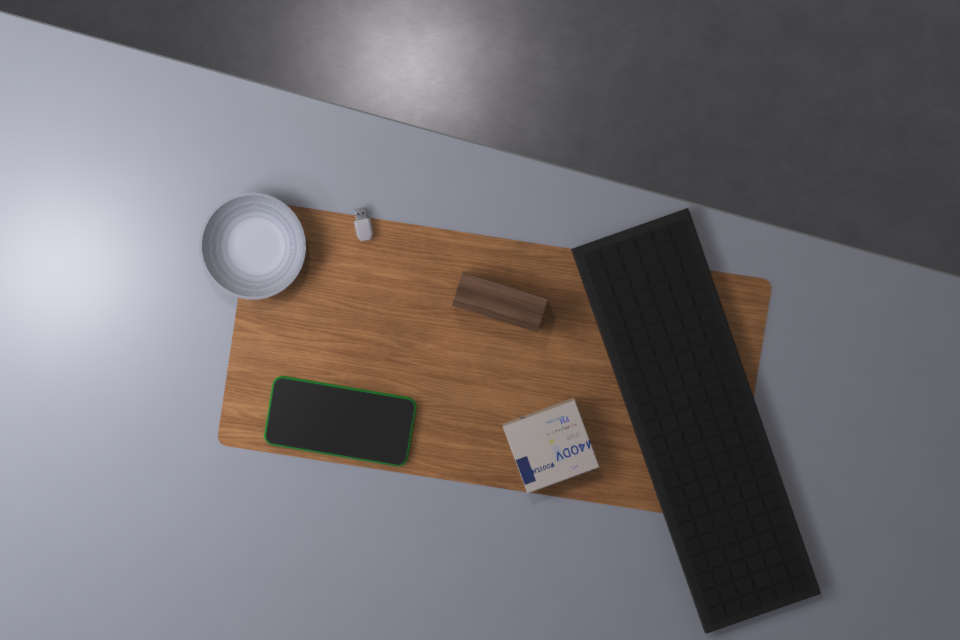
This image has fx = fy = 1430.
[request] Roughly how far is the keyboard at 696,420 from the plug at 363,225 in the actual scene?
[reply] 0.41m
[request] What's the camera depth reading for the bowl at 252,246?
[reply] 1.51m
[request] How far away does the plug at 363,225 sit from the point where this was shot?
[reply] 1.50m
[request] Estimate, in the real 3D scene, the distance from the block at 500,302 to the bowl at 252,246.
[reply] 0.27m
